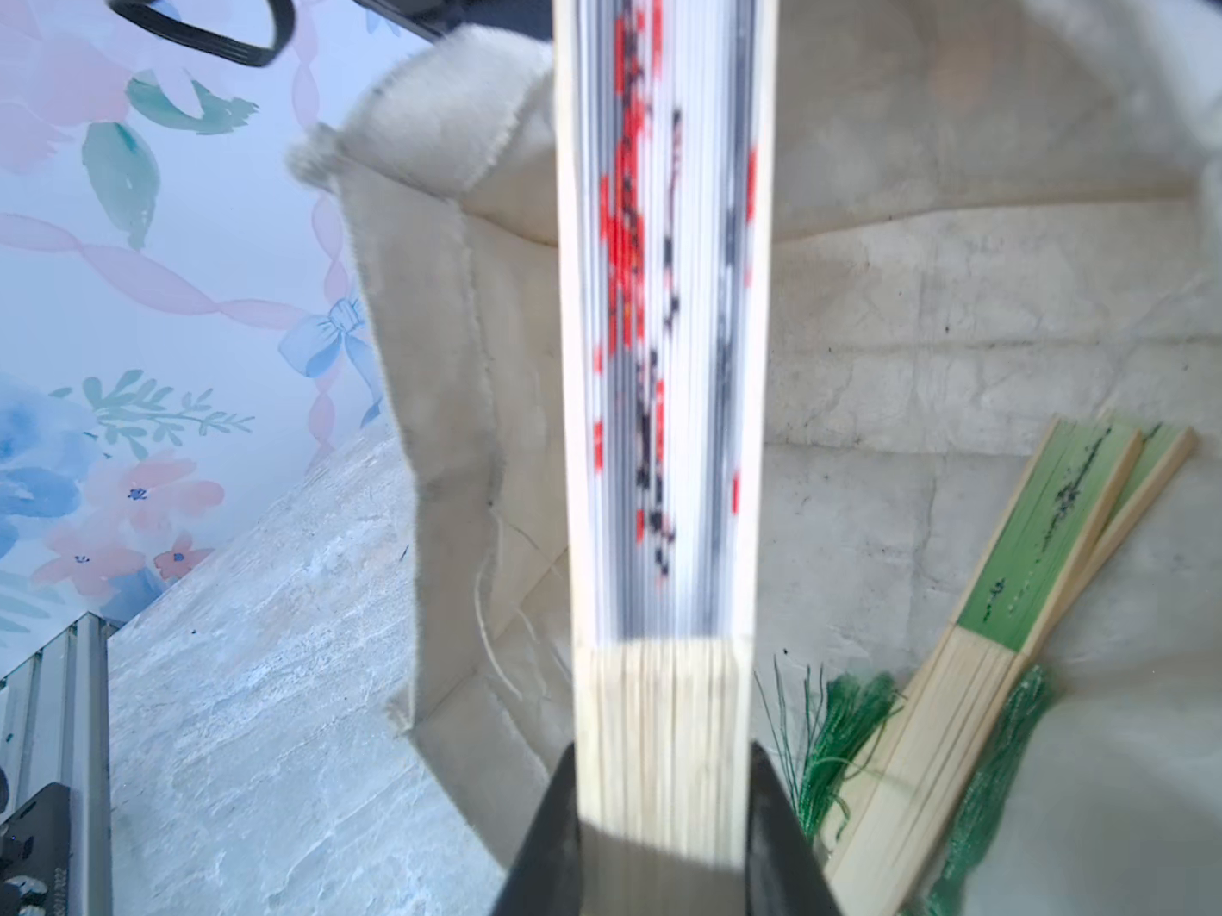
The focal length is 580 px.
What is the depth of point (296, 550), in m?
0.494
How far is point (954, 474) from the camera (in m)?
0.288
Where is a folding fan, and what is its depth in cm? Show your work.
Pixel: (662, 333)
Opposite edges: (564, 447), (761, 447)
Apparent span = 761 - 564 = 197 px
Actual span ≈ 2.4 cm
Distance from the camera = focal length · actual span / apparent span = 580 · 2.4 / 197 = 7.1 cm
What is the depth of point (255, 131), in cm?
53.3
